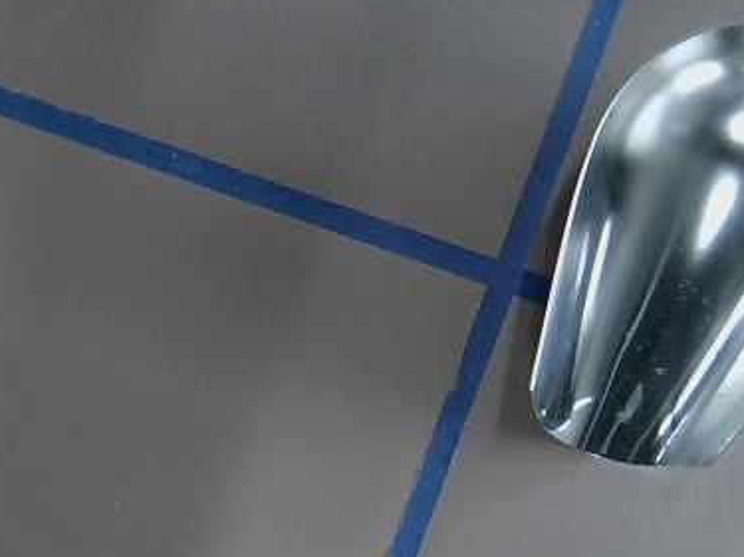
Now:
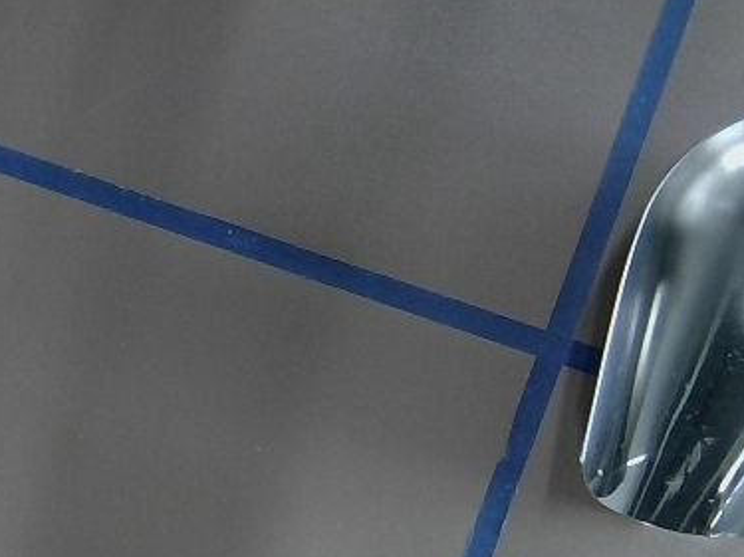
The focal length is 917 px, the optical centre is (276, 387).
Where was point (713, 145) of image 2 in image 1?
[665, 65]
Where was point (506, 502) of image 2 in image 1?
[456, 435]
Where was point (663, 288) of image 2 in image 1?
[613, 218]
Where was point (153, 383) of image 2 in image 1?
[95, 313]
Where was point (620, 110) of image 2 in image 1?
[574, 34]
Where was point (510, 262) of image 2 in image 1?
[462, 190]
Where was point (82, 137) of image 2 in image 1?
[20, 56]
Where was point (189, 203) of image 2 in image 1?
[132, 125]
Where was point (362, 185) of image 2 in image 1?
[311, 109]
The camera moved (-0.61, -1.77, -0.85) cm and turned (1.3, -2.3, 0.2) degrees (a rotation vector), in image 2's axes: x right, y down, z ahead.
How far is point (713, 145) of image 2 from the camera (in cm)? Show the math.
Match in image 1: (665, 65)
Lens distortion: small
With the camera's turn undone = (665, 65) rotated by (-1.3, 2.3, -0.2) degrees = (705, 81)
Disparity in y = 81 − 145 = -64 px
Pixels from centre = 81 − 387 = -306 px
Depth = (focal length × move down − pixels from centre × move ahead) ÷ disparity = (917 × (-1.77) − (-306) × (-0.85)) ÷ (-64) = (-1623.09 − 260.1) ÷ (-64) = -1883.19 ÷ (-64) = 29.4 cm
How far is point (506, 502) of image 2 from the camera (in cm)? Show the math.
Match in image 1: (456, 435)
Lens distortion: small
With the camera's turn undone = (456, 435) rotated by (-1.3, 2.3, -0.2) degrees = (495, 456)
Disparity in y = 456 − 502 = -46 px
Pixels from centre = 456 − 387 = 69 px
Depth = (focal length × move down − pixels from centre × move ahead) ÷ disparity = (917 × (-1.77) − 69 × (-0.85)) ÷ (-46) = (-1623.09 − (-58.65)) ÷ (-46) = -1564.44 ÷ (-46) = 34.0 cm
